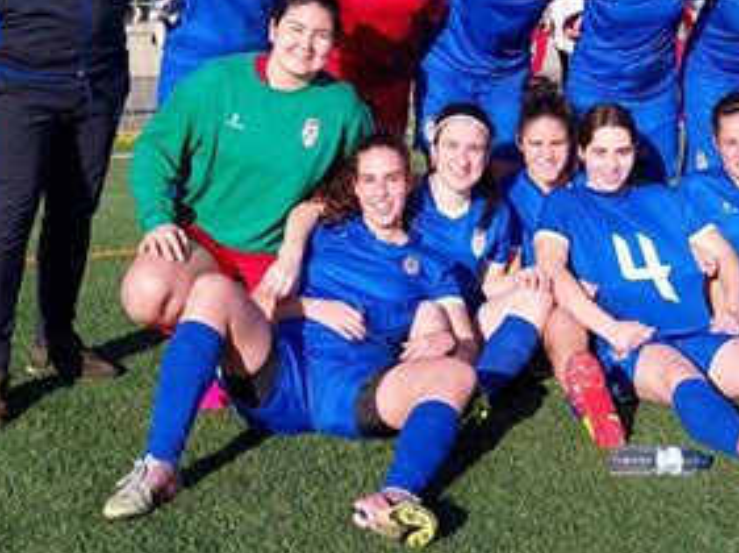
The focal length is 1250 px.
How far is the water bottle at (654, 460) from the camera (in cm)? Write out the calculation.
Opposite edges: (608, 459), (713, 461)
Actual size ≈ 28.5 cm
Size in pixels = √((713 - 608)² + (461 - 459)²) = 105 px
Distance = focal length · actual size / size in pixels = 1250 · 28.5 / 105 = 339.3 cm
